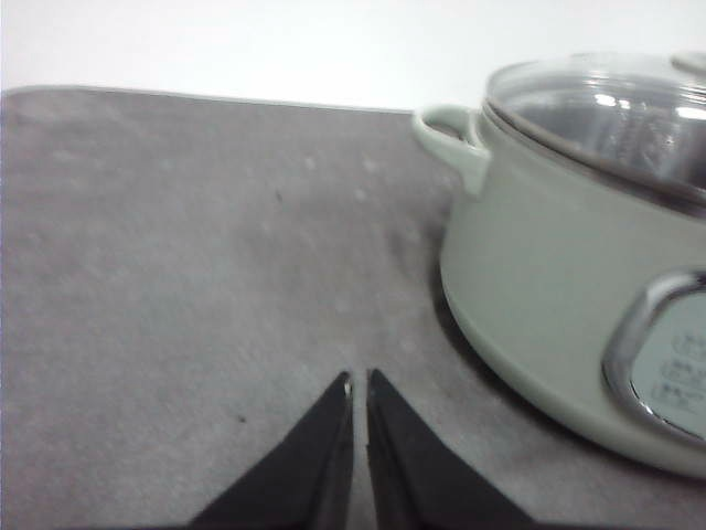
Q: What is the Euclidean distance between the steamer located at (530, 255) and point (682, 360)? Give it in centimetres. Reply in plain English.
A: Straight line: 7.2 centimeters.
Q: Estimate the camera's range to the steamer located at (530, 255). Give it in centimetres. Reply in plain English.
A: Somewhere near 23.0 centimeters.
Q: Camera distance of point (574, 504)? Give it in centimetres. Reply in plain English.
A: That's 23.2 centimeters.
Q: Which one is deeper in the image, point (97, 107) or point (682, 360)? Reply in plain English.
A: My answer is point (97, 107).
